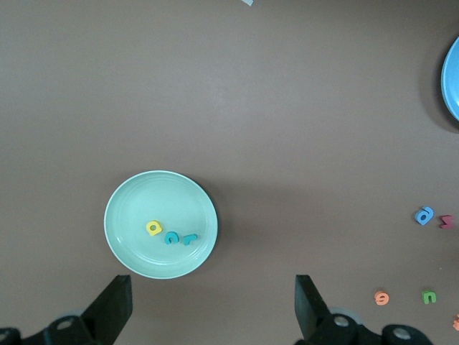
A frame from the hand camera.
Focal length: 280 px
**Question:** Can you confirm the jaws are lined up with the round pale green plate seen at (165, 197) to within 5 cm? Answer in JSON.
**Answer:** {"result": false}

**Question:** Please report the distance between the lens and the round pale green plate seen at (165, 197). Use centimetres. Answer in JSON.
**Answer:** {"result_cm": 50.0}

